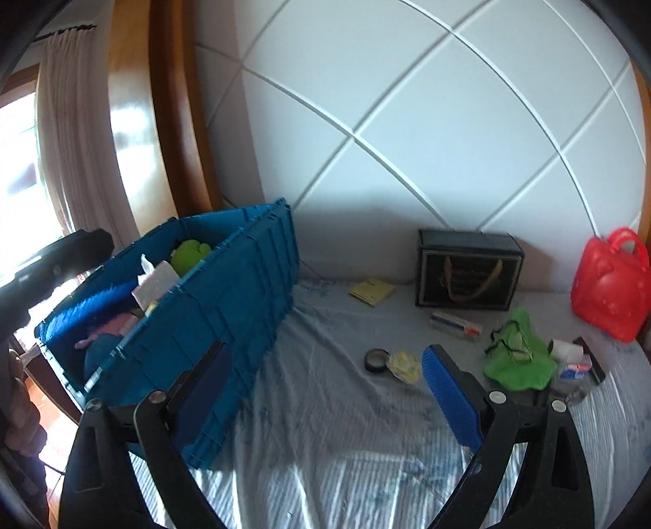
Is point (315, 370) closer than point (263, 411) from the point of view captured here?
No

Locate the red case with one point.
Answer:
(610, 285)

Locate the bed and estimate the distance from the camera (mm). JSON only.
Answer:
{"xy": [326, 427], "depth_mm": 393}

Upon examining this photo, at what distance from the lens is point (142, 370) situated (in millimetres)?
191

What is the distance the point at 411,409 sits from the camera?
0.397m

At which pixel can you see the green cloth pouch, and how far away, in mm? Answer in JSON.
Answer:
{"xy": [521, 358], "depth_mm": 381}

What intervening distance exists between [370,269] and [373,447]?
1.737 ft

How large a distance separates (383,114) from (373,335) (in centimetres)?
54.8

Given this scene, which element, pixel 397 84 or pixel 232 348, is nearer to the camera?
pixel 232 348

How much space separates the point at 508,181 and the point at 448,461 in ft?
2.156

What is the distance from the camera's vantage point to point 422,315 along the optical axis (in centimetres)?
60.9

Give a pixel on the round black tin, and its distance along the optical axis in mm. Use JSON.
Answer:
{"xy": [376, 360], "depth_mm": 493}

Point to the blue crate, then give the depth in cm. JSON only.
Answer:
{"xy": [212, 309], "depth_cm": 31.0}

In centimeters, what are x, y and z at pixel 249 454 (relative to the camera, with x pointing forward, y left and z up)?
(35.0, 13.7, -32.1)

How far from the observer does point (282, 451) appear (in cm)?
35.5

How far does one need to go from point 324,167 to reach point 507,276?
0.560m

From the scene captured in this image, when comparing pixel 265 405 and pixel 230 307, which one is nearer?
pixel 230 307

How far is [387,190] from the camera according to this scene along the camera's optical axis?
2.053 ft

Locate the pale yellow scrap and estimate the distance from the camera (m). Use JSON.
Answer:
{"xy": [404, 365], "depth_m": 0.468}

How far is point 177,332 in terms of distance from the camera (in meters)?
0.246

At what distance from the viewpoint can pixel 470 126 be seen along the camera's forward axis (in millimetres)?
463

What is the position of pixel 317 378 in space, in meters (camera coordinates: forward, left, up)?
(0.494, 0.017, -0.216)

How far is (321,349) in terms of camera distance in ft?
1.846
